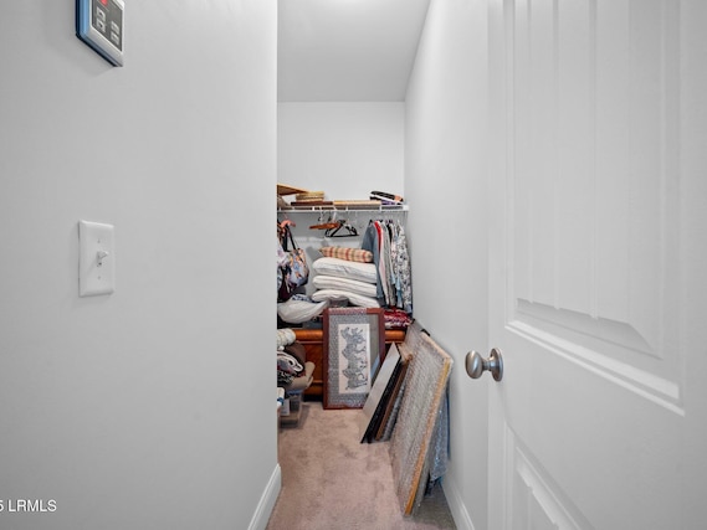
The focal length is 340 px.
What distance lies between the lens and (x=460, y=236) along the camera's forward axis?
1442mm

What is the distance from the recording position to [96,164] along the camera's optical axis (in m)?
0.57

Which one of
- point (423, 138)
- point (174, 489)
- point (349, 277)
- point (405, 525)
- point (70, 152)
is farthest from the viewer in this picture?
point (349, 277)

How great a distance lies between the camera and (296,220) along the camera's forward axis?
336cm

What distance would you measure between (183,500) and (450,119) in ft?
5.68

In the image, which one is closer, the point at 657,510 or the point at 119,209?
the point at 657,510

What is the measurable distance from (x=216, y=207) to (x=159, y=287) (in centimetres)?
36

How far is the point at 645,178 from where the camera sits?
0.36 metres

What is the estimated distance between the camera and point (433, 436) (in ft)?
5.12

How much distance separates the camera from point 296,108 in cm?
338

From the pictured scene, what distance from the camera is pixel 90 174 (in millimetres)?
561

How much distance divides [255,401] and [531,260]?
118cm

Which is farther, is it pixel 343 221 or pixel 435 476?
pixel 343 221

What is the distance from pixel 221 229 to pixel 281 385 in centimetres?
141

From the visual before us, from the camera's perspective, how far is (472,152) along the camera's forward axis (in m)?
1.27

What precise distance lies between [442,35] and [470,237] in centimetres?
117

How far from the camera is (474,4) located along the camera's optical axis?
4.13 ft

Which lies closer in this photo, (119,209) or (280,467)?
(119,209)

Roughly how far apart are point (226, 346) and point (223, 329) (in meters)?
0.07

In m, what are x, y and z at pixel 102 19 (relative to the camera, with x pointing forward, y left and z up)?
(0.56, 0.41, 0.40)

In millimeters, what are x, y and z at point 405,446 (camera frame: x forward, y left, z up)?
(1745, -267, -927)

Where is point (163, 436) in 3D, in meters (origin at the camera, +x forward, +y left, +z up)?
(0.77, 0.43, -0.38)

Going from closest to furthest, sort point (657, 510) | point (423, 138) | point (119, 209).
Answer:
point (657, 510)
point (119, 209)
point (423, 138)
